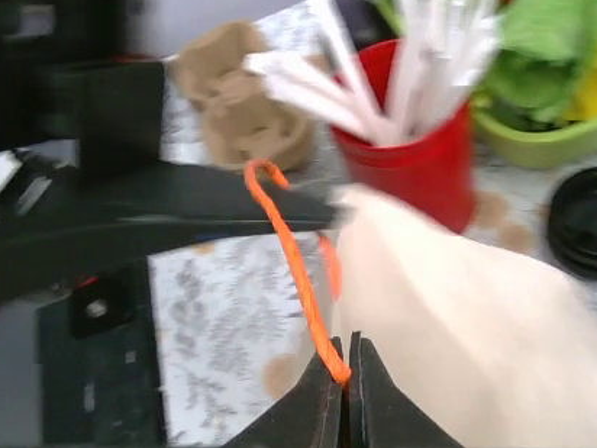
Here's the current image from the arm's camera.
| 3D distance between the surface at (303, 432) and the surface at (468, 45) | 0.318m |
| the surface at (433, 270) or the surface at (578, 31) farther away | the surface at (578, 31) |
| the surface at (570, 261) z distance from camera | 0.437m |
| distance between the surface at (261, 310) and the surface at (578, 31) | 0.352m |
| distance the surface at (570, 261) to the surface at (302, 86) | 0.250m |
